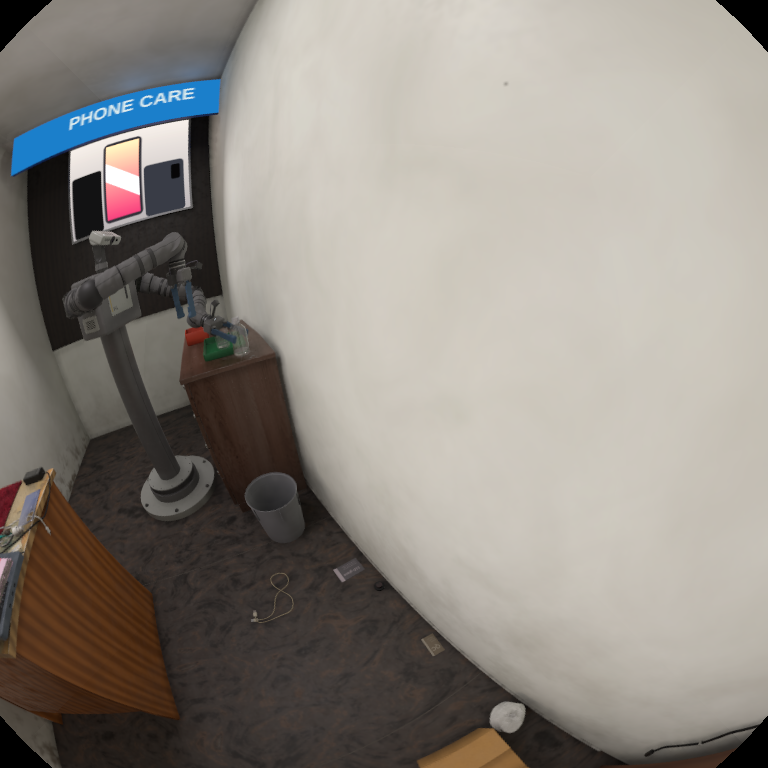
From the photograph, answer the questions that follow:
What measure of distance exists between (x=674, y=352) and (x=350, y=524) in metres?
1.274

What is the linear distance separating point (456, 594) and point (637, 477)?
0.631 metres

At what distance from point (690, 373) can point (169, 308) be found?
284.1 centimetres

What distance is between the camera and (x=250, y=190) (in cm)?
101.1

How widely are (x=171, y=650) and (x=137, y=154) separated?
10.188ft

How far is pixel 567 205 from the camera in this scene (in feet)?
0.782

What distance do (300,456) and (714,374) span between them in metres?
1.609

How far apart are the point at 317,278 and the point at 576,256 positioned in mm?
624

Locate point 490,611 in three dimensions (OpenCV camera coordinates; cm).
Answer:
(25.9, 55.4, 56.9)

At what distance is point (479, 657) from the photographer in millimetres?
690

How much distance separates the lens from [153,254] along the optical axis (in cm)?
72.1

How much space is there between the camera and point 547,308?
0.304m

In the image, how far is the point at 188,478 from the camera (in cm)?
144.1

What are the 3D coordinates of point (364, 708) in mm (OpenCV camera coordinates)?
(-64, 1072, 598)

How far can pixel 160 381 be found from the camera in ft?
7.240

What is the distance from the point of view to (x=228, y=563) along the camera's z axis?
3.670ft

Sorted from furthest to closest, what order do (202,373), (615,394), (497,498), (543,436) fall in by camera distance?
(202,373)
(497,498)
(543,436)
(615,394)

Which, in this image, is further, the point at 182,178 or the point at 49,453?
the point at 182,178

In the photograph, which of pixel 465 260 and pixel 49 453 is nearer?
pixel 465 260

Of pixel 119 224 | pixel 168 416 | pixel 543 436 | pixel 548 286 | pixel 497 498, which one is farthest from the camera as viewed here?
pixel 168 416

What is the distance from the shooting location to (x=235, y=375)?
115.5 cm

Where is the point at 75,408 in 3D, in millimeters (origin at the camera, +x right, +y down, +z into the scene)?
(-2773, 220, 1740)

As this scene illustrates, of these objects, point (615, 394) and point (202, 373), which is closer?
point (615, 394)
